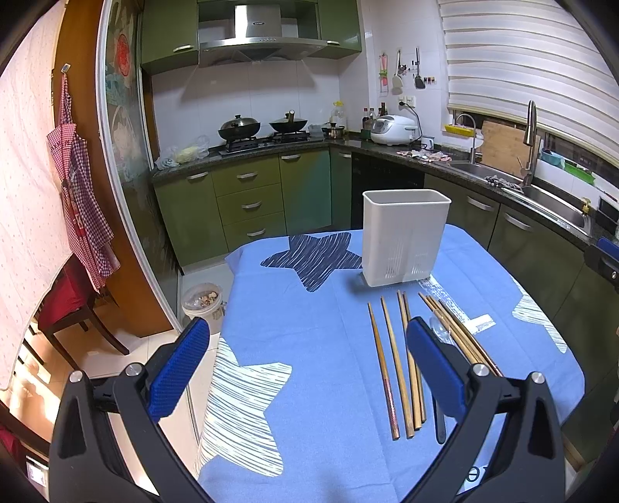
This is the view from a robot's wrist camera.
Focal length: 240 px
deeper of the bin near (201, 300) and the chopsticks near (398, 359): The bin.
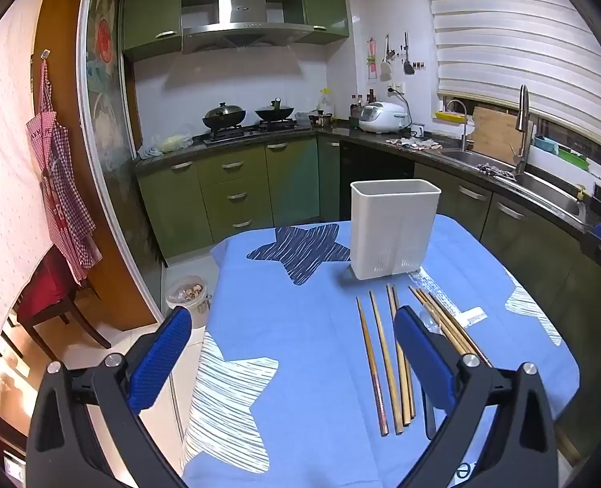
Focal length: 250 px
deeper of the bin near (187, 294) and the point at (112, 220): The bin near (187, 294).
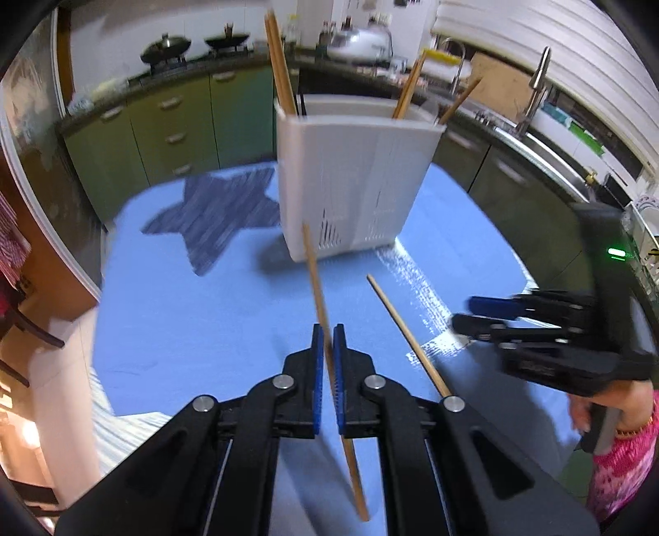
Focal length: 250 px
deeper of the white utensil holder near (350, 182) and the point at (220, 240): The point at (220, 240).
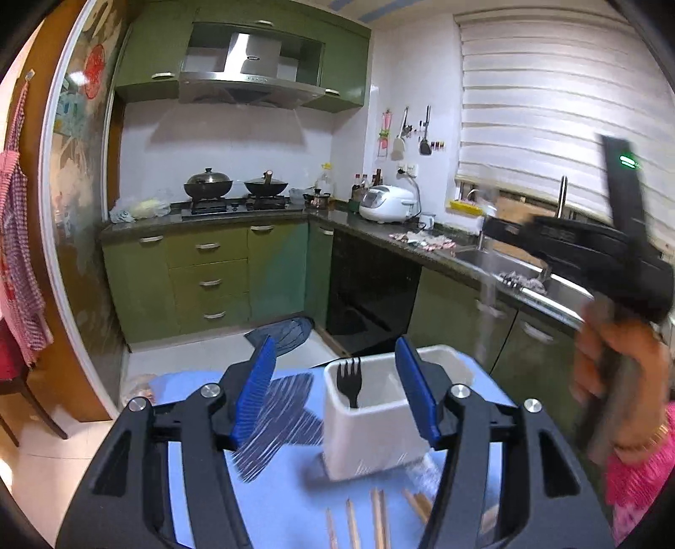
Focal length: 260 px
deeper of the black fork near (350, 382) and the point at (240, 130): The point at (240, 130).
